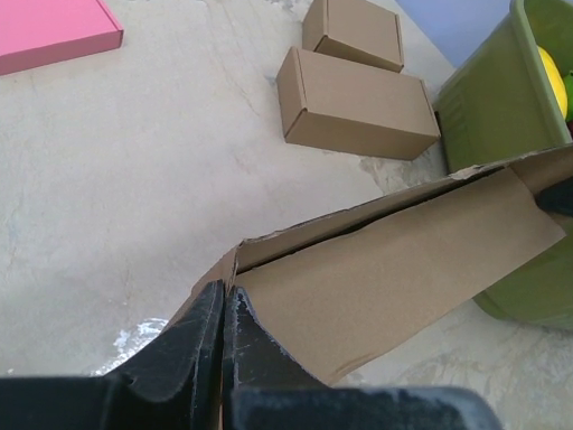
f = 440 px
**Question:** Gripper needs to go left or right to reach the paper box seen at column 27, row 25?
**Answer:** left

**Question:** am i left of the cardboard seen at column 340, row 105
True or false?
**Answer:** true

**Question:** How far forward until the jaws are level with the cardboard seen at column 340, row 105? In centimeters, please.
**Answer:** 32.6 cm

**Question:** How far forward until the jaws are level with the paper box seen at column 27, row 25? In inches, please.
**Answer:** 12.9 in

